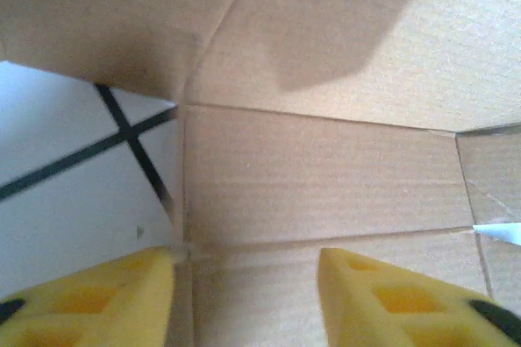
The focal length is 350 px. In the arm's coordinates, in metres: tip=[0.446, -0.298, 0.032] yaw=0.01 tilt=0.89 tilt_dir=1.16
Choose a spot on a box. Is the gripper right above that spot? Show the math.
Box: pixel (367, 64)
Spot straight below the gripper: (217, 263)
Error right in the picture: about 0.031 m
Error up in the picture: about 0.058 m
Picture right, in the arm's axes = (cos(yaw), sin(yaw)) = (cos(0.01), sin(0.01)) = (1.000, 0.010)
Picture up, in the arm's axes = (-sin(yaw), cos(yaw)) = (-0.010, 1.000)
Move = error right * picture right + error up * picture up = 0.031 * (1.000, 0.010) + 0.058 * (-0.010, 1.000) = (0.030, 0.058) m
Target = tip + move = (0.446, -0.298) + (0.030, 0.058) = (0.476, -0.240) m
Length of the move = sqrt(0.030^2 + 0.058^2) = 0.065 m
Lined up (within 0.02 m)? 0.065 >= 0.02, so no
